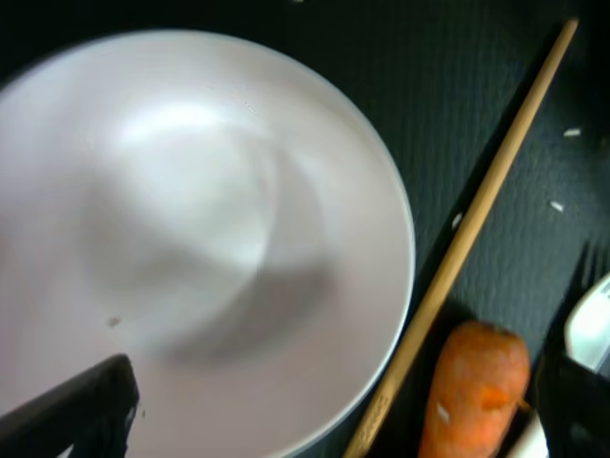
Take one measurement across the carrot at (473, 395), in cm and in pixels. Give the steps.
Physical size ≈ 3.1 cm
Edges: (431, 385), (515, 406)
Size in the image = √((515 − 431)² + (406 − 385)²) = 87 px
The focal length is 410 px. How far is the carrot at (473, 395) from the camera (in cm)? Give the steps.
Distance = focal length × physical size / size in the image = 410 × 3.1 / 87 = 14.6 cm
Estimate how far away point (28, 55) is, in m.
0.134
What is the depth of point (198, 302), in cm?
15.7
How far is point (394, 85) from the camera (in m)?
0.154
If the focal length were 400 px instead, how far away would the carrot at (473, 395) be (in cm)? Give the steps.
Distance = focal length × physical size / size in the image = 400 × 3.1 / 87 = 14.3 cm
